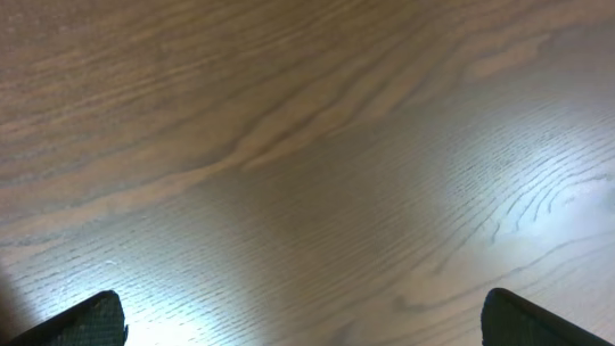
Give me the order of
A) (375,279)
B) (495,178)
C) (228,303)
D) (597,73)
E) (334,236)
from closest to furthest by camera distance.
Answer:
(228,303) < (334,236) < (375,279) < (495,178) < (597,73)

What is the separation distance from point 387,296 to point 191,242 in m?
0.20

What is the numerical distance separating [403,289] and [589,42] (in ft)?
1.10

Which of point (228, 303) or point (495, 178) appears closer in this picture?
point (228, 303)

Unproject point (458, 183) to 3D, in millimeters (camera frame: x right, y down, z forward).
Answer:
(153, 11, 377)

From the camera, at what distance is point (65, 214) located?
0.850 ft

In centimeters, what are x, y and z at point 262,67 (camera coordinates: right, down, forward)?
(-3.5, -8.3, 29.2)

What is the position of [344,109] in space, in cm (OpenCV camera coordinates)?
(3.2, -5.4, 32.1)

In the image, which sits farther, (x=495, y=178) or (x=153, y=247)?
(x=495, y=178)

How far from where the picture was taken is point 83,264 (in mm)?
268

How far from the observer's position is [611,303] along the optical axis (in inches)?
19.73

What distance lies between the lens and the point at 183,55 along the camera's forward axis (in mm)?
271

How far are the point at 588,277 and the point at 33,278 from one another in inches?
23.69

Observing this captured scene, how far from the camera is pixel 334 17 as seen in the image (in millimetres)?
305

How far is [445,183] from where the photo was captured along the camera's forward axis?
14.63 inches

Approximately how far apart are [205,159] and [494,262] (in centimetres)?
33.4

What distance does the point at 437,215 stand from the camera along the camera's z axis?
1.230 ft

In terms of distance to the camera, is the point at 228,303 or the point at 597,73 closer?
the point at 228,303

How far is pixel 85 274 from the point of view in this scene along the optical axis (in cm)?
27.0

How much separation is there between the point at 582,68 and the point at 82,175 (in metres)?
0.50

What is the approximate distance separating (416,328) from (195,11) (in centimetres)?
36.5

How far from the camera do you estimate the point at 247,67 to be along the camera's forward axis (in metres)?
0.29

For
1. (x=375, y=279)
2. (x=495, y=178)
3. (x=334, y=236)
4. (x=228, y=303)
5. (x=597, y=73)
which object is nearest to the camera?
(x=228, y=303)
